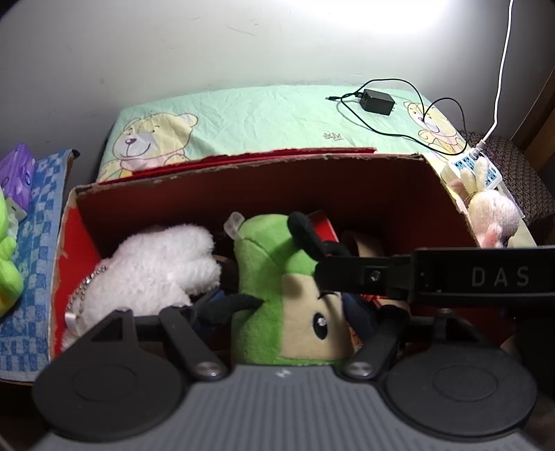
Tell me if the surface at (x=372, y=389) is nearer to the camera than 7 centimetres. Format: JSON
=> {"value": true}
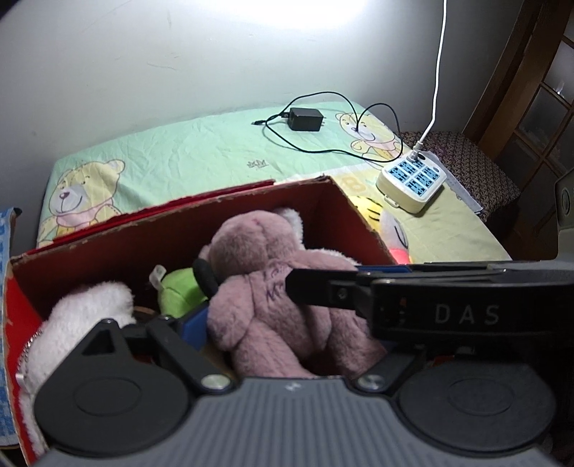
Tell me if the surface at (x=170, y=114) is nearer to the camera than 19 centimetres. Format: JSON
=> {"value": false}
